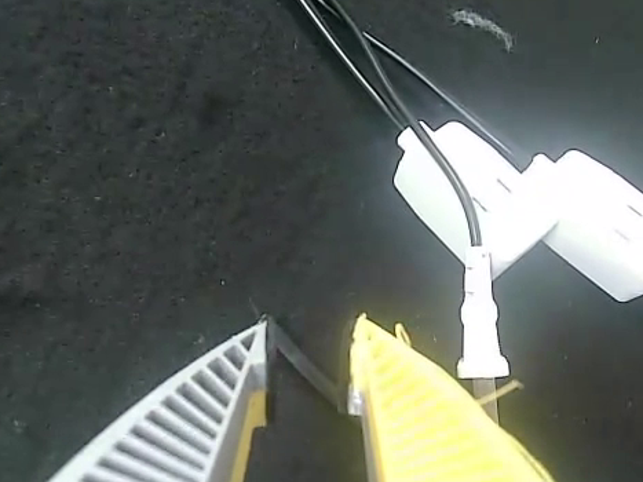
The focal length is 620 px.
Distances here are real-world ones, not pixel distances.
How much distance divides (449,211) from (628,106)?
0.11 metres

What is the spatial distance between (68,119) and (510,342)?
15.5cm

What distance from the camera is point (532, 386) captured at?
0.636 feet

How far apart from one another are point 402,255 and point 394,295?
0.56 inches

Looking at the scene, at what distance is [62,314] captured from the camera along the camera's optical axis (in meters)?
0.17

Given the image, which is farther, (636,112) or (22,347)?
(636,112)

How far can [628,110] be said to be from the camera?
24.7 centimetres

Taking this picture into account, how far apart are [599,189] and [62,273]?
6.60 inches

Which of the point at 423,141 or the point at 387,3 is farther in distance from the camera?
the point at 387,3

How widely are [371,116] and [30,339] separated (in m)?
0.13

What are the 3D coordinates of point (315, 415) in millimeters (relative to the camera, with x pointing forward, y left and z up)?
(178, 2, -50)

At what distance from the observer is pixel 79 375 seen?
0.555 feet

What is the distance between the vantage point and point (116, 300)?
0.586ft

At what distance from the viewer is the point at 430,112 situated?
0.23 metres

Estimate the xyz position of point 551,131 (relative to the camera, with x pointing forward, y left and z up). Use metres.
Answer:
(0.235, -0.086, 0.041)

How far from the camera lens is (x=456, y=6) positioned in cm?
25.1

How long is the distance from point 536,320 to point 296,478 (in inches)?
3.64

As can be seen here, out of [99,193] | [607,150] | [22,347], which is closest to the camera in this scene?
[22,347]

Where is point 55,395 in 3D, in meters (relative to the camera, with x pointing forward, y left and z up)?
(0.166, 0.070, -0.041)

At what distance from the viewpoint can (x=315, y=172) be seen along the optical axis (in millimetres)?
208

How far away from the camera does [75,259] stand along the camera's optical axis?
181 mm

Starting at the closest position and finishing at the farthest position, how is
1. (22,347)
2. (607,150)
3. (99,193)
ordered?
(22,347), (99,193), (607,150)

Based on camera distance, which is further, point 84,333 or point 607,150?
point 607,150
